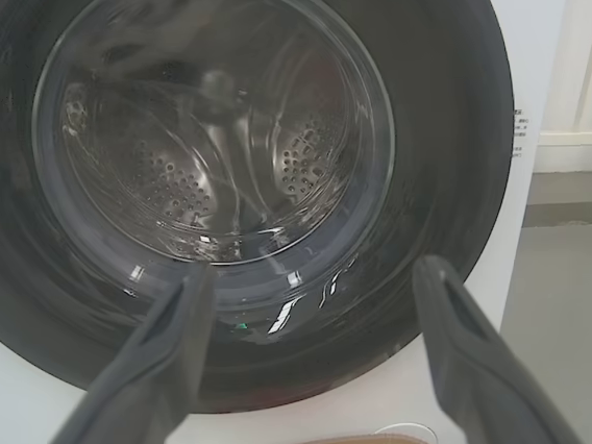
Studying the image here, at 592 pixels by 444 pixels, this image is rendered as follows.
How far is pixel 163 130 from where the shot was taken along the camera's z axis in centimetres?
47.7

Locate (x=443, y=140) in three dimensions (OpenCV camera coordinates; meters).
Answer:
(0.129, -0.070, 0.439)

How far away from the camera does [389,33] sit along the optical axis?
0.405 meters

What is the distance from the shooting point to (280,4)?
0.412 m

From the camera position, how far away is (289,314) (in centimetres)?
50.0

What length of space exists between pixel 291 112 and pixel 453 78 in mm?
148

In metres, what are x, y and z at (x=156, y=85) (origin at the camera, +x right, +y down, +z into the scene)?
(-0.122, -0.120, 0.456)

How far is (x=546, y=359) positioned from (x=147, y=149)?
0.822 metres

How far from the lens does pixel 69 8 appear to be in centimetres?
38.4

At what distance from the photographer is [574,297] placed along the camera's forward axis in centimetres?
113.1

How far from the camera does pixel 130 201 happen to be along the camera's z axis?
0.496 metres

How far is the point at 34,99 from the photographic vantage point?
41.7cm

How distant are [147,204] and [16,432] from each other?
0.276 m

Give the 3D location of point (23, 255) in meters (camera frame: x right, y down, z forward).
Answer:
(-0.229, 0.029, 0.435)

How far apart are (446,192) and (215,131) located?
0.726 feet

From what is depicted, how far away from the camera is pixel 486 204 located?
0.456m

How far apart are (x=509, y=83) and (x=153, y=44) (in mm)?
298

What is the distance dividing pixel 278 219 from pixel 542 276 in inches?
37.06
